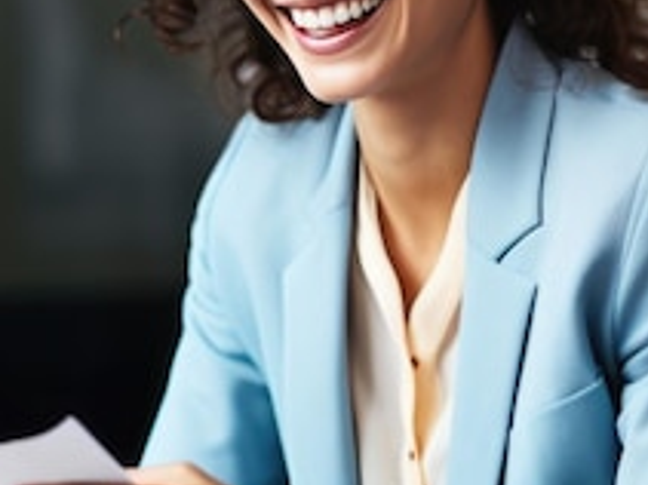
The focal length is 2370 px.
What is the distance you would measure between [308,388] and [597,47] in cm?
37

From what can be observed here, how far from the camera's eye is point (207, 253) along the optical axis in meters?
1.88

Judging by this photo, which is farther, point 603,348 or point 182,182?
point 182,182

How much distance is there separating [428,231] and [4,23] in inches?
186

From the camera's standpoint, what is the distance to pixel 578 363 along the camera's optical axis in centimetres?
159

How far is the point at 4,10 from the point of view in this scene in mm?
6387

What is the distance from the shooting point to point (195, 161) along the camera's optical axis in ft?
21.4

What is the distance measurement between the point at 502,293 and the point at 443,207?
172 millimetres

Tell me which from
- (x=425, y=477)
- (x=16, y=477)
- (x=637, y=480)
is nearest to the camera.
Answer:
(x=16, y=477)

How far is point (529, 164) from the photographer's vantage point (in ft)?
5.53

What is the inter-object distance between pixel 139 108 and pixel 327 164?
184 inches

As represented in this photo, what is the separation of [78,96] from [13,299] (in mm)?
860

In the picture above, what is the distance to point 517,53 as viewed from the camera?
1760 millimetres

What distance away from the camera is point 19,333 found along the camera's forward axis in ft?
18.7

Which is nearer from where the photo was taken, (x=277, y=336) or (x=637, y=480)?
(x=637, y=480)

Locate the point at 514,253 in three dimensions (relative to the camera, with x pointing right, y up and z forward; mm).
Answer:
(132, -7, 1644)

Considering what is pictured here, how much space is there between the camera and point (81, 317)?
5.74 meters

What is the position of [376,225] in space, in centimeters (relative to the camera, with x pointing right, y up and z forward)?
(4, 1, 180)

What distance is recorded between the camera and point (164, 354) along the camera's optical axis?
556 centimetres

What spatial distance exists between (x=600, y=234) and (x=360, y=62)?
0.22 meters

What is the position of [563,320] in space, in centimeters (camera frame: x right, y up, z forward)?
(16, -5, 159)

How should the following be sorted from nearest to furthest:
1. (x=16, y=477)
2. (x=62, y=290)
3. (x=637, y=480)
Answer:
(x=16, y=477) < (x=637, y=480) < (x=62, y=290)

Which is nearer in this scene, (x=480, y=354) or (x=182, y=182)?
(x=480, y=354)
